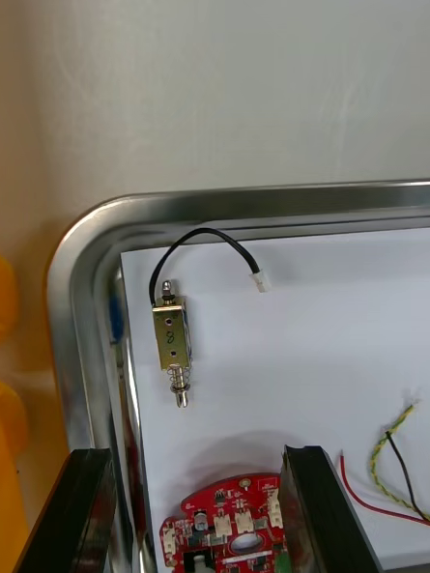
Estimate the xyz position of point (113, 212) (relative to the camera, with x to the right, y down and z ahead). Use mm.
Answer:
(-37, -27, 138)

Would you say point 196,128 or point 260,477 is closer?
point 196,128

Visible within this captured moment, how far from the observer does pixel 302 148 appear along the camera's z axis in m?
0.173

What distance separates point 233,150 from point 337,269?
7.6cm

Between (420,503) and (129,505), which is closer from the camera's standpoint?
(129,505)

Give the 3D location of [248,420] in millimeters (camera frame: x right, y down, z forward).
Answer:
(17, 70, 199)

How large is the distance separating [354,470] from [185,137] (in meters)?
0.198

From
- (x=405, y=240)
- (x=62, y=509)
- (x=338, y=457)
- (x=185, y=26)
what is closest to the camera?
(x=62, y=509)

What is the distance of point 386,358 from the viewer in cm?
20.3

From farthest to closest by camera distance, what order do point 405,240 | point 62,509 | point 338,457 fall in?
point 338,457
point 405,240
point 62,509

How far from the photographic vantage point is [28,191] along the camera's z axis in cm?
15.9

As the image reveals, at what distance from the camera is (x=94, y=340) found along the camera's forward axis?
158 millimetres

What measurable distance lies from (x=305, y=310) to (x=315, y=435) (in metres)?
0.071

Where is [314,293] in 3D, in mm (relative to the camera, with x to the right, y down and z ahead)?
(49, 3, 188)

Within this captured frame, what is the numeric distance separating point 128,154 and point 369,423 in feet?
0.611

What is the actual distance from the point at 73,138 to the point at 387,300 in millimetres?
167

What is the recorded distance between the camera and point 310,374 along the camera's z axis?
0.198 m

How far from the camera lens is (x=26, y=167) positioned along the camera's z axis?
0.516 ft

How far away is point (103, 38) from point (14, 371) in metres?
0.153

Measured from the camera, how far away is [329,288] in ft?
0.618

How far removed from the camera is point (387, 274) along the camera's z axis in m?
0.192

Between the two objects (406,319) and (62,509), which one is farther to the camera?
(406,319)

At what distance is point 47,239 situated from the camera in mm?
165
